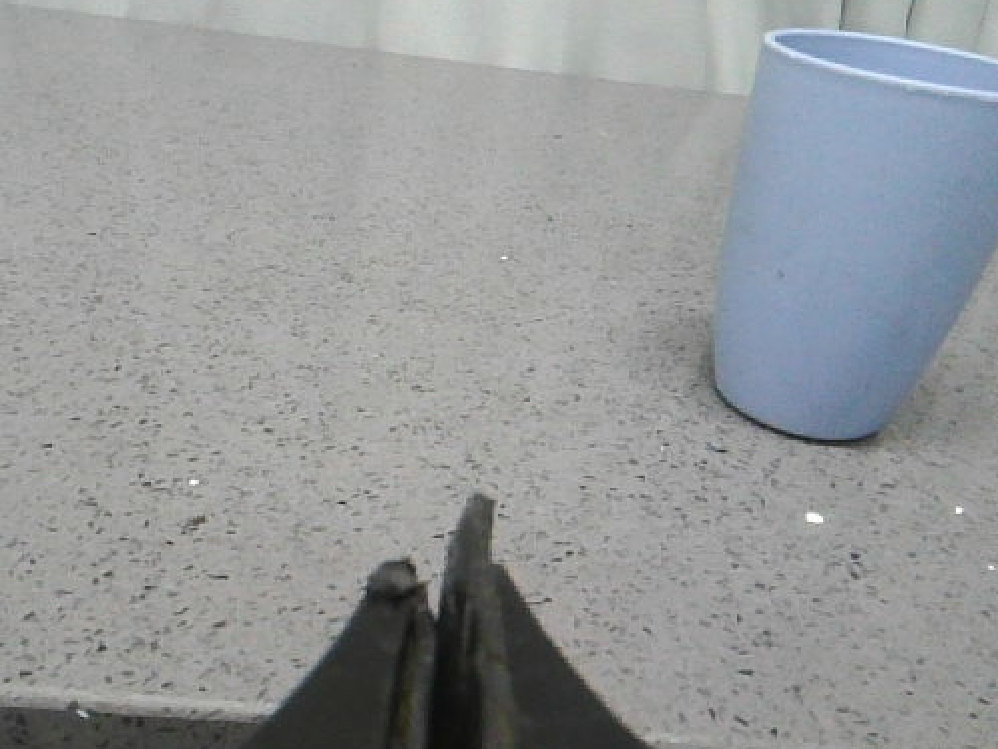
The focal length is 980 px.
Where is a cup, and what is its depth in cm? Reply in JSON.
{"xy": [888, 157], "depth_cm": 24.2}
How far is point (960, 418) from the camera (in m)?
0.321
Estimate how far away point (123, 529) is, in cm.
22.2
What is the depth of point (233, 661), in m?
0.192
